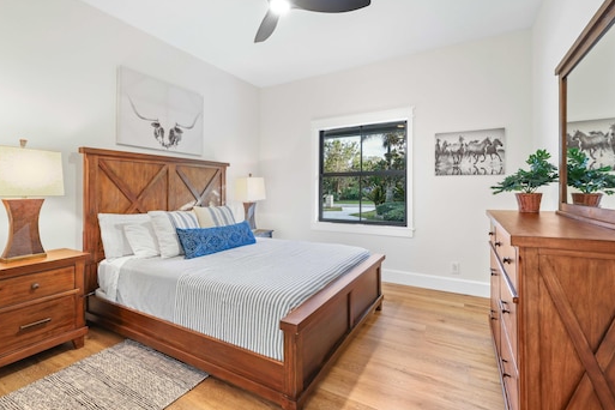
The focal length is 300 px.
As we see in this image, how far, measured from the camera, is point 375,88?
3.76 metres

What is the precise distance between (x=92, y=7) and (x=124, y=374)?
3.02 m

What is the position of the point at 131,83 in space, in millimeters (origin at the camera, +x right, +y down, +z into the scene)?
(-1752, -1221, 2909)

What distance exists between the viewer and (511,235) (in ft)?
3.65

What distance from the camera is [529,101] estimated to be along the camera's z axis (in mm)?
2967

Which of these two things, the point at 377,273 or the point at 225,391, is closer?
the point at 225,391

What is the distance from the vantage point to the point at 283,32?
301 centimetres

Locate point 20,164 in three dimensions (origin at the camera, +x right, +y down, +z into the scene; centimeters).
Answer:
(-186, -27, 194)

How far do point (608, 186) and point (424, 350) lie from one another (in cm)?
158

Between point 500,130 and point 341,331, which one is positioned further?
point 500,130

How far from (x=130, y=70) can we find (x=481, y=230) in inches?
158

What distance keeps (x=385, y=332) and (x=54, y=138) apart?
3.19m

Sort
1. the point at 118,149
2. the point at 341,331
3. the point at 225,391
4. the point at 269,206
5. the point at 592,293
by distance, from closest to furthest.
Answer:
the point at 592,293 → the point at 225,391 → the point at 341,331 → the point at 118,149 → the point at 269,206

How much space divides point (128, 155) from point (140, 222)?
699 millimetres

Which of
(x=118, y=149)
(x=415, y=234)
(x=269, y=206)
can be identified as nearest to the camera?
(x=118, y=149)

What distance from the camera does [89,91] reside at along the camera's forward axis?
8.65 ft

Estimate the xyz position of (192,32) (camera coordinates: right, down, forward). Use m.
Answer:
(-1.21, -1.82, 3.03)

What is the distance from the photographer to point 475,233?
3291 mm

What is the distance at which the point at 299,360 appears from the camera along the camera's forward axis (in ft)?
5.29

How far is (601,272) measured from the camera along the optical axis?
39.9 inches

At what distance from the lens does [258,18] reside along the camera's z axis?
2.78m

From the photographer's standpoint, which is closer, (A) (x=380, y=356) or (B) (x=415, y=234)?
(A) (x=380, y=356)

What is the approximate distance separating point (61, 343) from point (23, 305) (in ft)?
1.44
